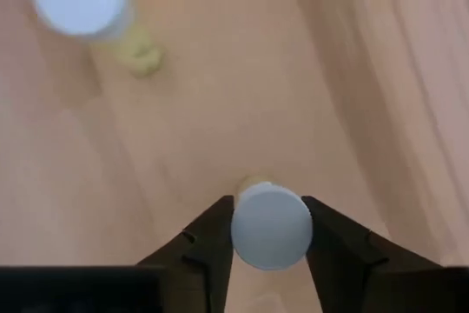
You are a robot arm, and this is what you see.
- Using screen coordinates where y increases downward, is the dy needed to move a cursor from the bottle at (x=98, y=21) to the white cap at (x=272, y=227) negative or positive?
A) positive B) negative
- A) positive
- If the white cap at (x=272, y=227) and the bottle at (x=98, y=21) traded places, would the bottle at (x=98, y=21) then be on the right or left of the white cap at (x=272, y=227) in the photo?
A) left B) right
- B) right
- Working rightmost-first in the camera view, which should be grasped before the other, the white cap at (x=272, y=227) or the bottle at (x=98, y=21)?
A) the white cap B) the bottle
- A) the white cap
